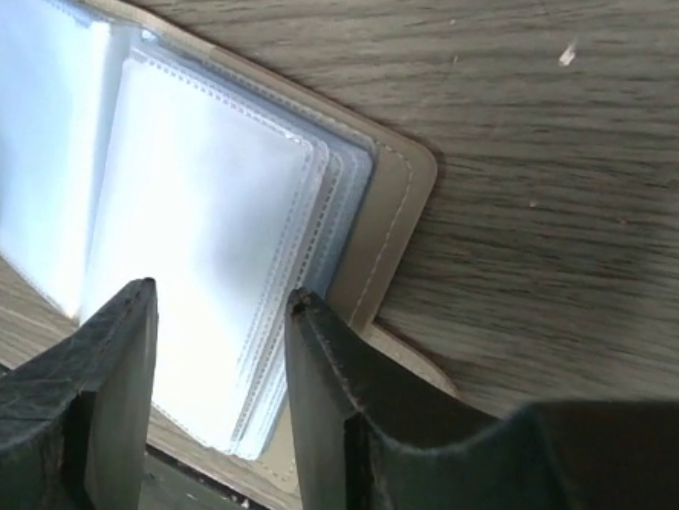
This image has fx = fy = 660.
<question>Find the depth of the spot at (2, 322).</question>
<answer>~251 millimeters.</answer>
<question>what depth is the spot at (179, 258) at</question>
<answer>~162 millimeters.</answer>
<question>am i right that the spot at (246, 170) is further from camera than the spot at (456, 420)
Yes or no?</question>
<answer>Yes.</answer>
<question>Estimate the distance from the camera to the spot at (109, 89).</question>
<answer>~157 millimeters.</answer>
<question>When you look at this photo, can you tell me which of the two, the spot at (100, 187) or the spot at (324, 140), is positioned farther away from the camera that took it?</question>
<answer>The spot at (100, 187).</answer>
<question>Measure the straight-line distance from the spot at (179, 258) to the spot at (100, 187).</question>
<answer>~32 millimeters.</answer>
